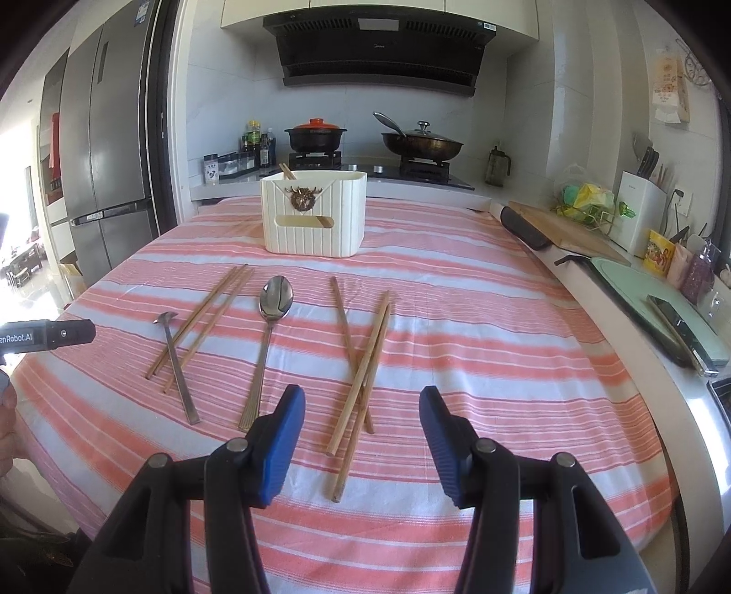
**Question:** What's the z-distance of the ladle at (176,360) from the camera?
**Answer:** Depth: 237 mm.

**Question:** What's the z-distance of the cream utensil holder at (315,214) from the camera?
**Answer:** Depth: 401 mm.

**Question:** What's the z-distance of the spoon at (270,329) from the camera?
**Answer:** Depth: 284 mm.

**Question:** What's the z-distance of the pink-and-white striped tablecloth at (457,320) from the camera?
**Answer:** Depth: 315 mm.

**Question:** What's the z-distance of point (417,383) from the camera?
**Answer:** Depth: 237 mm.

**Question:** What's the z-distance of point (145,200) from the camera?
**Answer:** Depth: 775 mm.

